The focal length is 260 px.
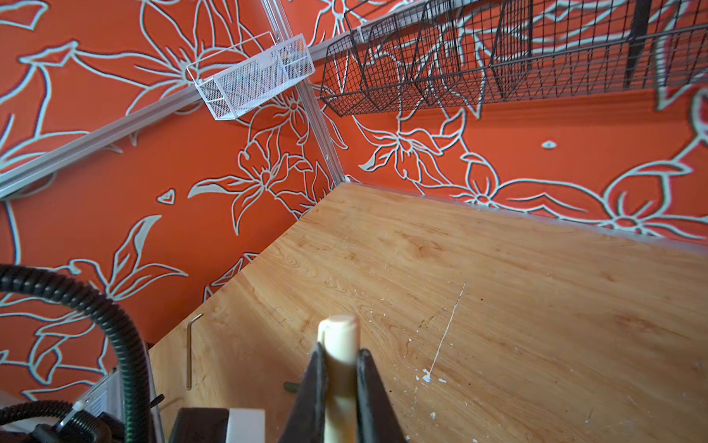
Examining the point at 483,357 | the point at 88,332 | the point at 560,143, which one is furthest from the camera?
the point at 88,332

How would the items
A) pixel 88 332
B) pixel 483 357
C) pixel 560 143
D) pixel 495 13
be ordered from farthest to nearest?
pixel 88 332 > pixel 560 143 > pixel 495 13 > pixel 483 357

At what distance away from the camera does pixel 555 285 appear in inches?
16.92

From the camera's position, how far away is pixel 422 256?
1.844 ft

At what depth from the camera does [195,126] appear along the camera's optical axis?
634 millimetres

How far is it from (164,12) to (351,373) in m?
0.792

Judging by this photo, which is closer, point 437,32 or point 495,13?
point 495,13

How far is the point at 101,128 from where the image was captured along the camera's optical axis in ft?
1.638

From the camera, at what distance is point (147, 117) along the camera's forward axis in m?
0.550

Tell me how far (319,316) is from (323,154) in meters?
0.565

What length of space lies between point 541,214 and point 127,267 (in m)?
0.933

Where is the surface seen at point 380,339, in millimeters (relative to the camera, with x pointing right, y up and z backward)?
(43, -188, -453)

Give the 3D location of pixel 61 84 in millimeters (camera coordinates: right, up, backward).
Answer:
(-563, 247, -465)

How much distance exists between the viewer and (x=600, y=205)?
48.3 centimetres

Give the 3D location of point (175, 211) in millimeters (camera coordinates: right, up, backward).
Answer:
(-456, 25, -640)

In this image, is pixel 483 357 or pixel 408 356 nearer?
pixel 483 357

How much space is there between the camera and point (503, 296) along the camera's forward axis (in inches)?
17.39

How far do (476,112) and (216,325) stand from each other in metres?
0.721

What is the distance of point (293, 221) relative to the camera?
2.939ft

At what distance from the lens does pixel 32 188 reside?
0.466 meters

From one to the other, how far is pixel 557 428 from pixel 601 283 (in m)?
0.216

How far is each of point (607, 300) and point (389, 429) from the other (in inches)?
19.01
